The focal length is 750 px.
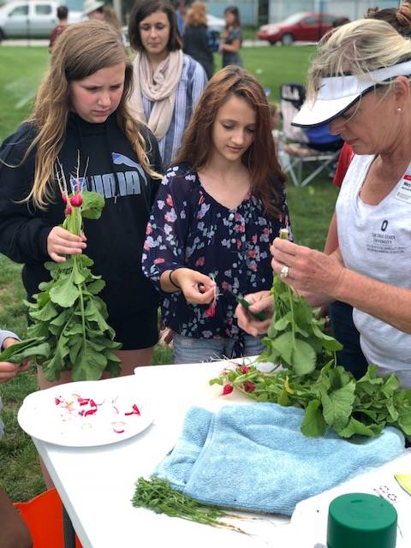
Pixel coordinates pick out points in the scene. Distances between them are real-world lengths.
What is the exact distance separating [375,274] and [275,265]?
30 centimetres

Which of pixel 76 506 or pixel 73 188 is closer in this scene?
pixel 76 506

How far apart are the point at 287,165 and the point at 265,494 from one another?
7234 millimetres

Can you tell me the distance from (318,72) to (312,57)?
0.25 feet

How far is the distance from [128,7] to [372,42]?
25.8 meters

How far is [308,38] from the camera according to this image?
81.3 feet

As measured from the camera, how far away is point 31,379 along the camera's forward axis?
13.8ft

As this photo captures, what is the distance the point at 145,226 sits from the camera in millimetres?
2771

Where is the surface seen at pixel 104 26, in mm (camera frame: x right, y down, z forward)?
(-367, -904, 2746)

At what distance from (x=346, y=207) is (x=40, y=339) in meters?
0.99

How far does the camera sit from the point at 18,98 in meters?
13.9

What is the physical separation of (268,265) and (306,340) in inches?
26.9

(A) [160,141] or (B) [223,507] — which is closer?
(B) [223,507]

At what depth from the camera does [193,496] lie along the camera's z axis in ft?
5.47

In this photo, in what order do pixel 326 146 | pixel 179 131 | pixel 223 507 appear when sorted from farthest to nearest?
1. pixel 326 146
2. pixel 179 131
3. pixel 223 507

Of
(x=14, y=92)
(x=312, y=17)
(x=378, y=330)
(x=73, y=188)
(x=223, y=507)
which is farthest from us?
(x=312, y=17)

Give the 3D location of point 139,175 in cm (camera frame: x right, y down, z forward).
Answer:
(-24, -36, 273)

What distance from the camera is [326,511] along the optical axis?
5.17 ft

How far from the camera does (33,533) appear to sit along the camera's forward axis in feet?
8.06

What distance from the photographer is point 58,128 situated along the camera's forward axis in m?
2.59

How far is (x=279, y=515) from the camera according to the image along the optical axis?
1.66 m

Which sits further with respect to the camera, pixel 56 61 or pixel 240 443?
pixel 56 61

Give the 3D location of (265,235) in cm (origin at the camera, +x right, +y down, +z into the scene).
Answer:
(22, -14, 269)
